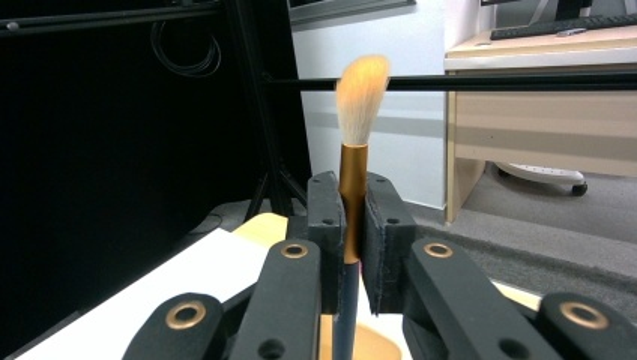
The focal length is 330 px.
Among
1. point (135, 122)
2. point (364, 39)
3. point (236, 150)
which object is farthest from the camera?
point (236, 150)

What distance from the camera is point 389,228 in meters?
0.077

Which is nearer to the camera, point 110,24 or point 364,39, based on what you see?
point 110,24

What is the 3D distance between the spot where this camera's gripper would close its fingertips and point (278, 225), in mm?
452

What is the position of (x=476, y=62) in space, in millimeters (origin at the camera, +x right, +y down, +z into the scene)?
(534, -397, 1083)

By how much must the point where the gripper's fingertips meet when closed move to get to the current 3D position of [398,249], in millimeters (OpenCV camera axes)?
(10, 8, -34)

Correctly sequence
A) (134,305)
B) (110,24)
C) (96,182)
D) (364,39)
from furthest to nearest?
1. (364,39)
2. (96,182)
3. (110,24)
4. (134,305)

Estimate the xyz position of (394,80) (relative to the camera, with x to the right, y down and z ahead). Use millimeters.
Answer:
(230, -301, 971)

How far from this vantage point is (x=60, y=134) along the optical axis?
1.029 meters

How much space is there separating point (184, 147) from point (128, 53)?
1.326ft

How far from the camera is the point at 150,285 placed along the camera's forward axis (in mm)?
437

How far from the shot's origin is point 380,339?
195 millimetres

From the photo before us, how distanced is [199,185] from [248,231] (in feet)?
3.327

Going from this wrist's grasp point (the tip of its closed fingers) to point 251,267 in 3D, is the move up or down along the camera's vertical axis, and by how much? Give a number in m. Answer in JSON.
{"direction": "down", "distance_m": 0.109}

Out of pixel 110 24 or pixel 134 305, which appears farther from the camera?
pixel 110 24

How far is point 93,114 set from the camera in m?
1.092

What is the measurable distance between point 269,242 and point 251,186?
1.263 metres

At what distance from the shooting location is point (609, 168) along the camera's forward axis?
101.9 centimetres

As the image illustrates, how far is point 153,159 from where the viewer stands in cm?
128.6

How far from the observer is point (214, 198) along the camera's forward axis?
5.107 ft

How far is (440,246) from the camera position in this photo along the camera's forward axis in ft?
0.236

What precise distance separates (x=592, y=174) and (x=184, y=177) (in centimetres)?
192.5

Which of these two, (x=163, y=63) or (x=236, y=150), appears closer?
(x=163, y=63)

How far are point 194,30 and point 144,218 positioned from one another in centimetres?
78.4

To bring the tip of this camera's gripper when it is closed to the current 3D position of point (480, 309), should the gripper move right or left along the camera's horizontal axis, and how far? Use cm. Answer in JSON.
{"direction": "right", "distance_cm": 1.8}

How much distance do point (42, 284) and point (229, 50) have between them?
1.100 m

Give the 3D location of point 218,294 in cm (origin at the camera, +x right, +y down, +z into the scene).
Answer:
(-12.2, 14.2, 40.4)
